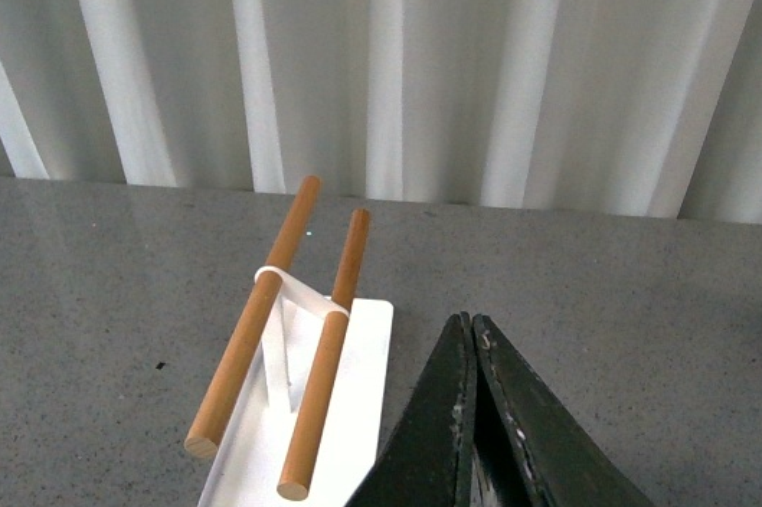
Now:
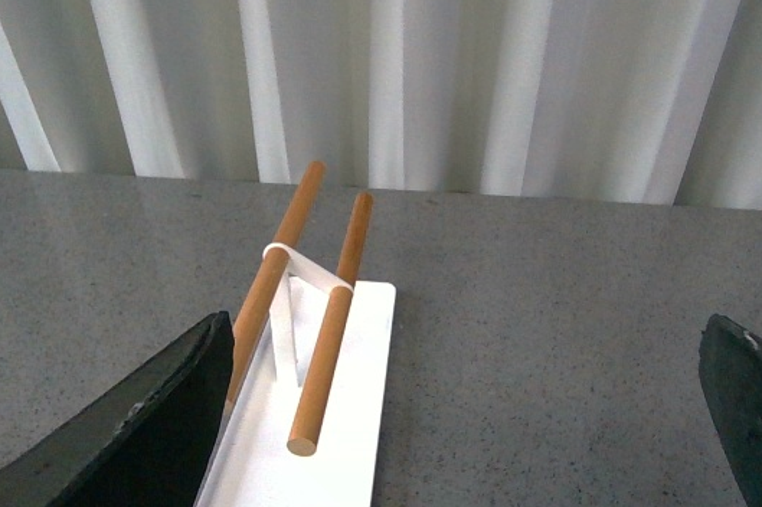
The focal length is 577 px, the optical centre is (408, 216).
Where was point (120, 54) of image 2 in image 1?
[110, 59]
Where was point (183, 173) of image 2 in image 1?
[175, 181]
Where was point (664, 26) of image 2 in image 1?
[671, 37]
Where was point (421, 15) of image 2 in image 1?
[421, 23]
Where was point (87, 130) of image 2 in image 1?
[77, 136]
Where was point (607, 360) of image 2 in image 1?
[612, 384]
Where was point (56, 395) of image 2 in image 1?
[37, 420]
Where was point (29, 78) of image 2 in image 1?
[17, 83]
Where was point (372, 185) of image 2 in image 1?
[370, 195]
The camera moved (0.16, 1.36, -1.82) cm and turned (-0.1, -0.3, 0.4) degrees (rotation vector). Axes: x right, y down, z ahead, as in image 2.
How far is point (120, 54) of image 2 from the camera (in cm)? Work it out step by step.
Match in image 1: (110, 59)
Lens distortion: small
With the camera's turn undone = (110, 59) rotated by (0.1, 0.3, -0.4) degrees = (113, 60)
Parallax in x = 113 - 120 = -7 px, too small to triangulate
Depth by eye ~ 63.5 cm
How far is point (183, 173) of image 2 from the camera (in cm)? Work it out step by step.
Match in image 1: (175, 181)
Lens distortion: small
With the camera's turn undone = (175, 181) rotated by (0.1, 0.3, -0.4) degrees = (178, 182)
Parallax in y = 182 - 173 = 9 px, too small to triangulate
Depth by eye ~ 72.4 cm
